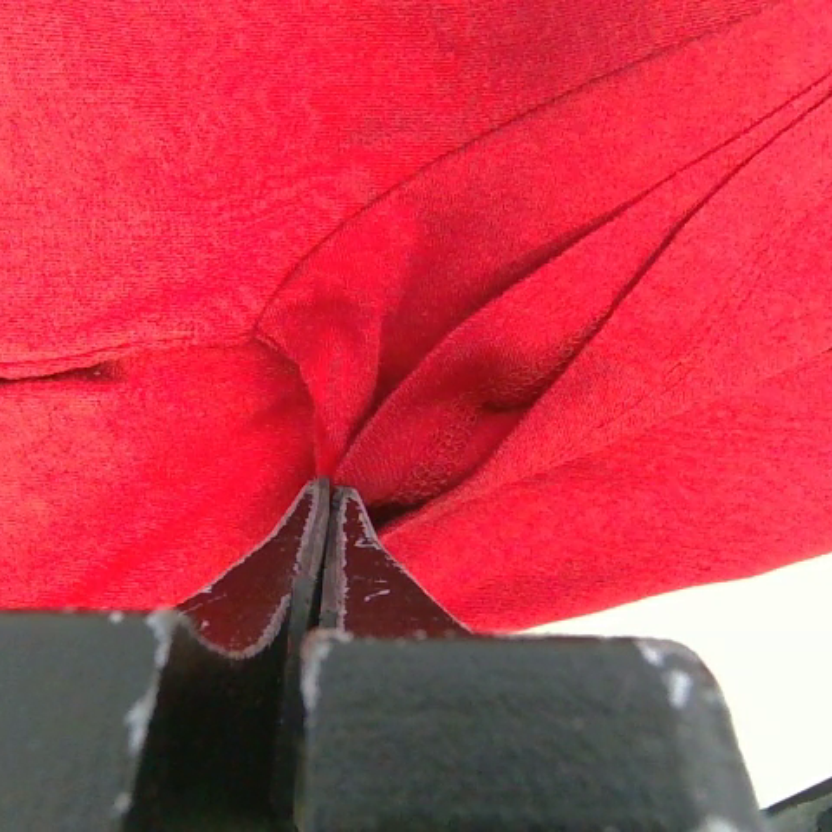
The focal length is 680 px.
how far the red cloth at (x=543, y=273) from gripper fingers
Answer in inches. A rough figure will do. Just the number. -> 3
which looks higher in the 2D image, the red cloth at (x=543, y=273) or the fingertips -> the red cloth at (x=543, y=273)
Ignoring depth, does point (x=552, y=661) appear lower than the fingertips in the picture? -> yes
